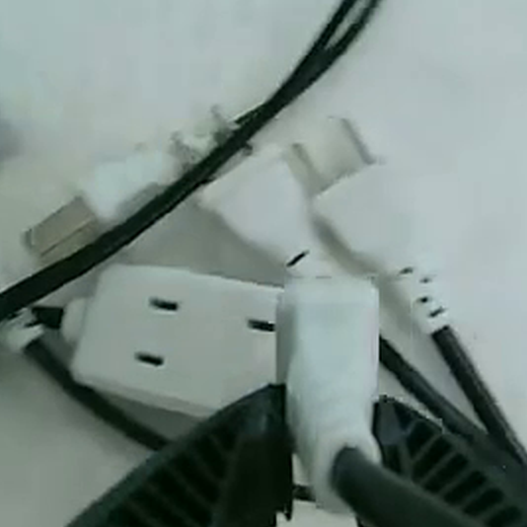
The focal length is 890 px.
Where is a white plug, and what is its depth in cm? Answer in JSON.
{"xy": [330, 352], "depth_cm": 12.6}
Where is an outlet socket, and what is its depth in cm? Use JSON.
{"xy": [174, 340], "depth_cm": 18.1}
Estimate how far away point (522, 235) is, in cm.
20.3
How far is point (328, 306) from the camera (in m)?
0.130
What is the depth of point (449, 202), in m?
0.206
